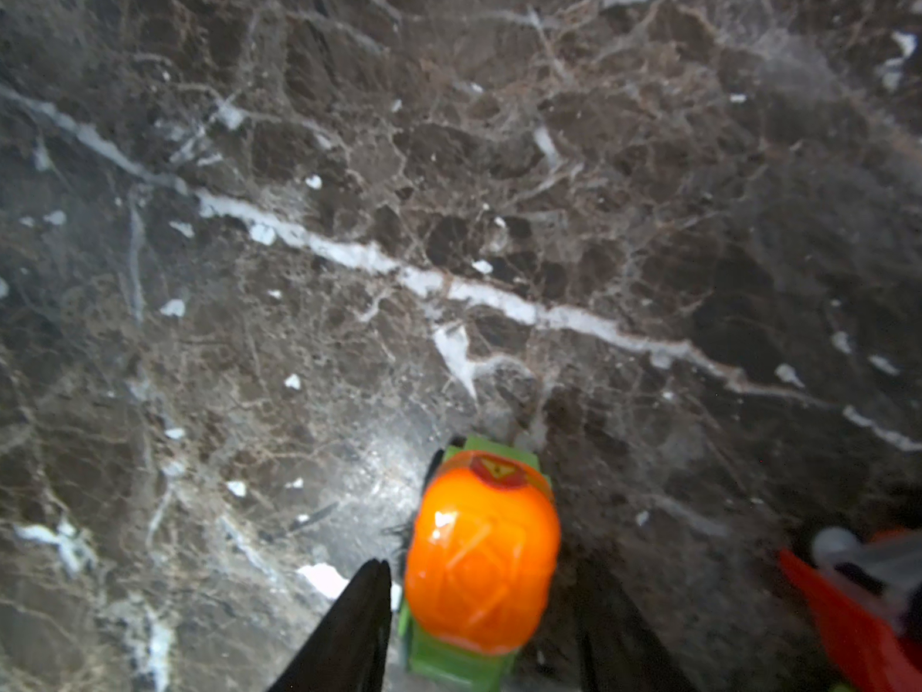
the orange-topped green vehicle near (482, 561) distance from lens (cm)	6.5
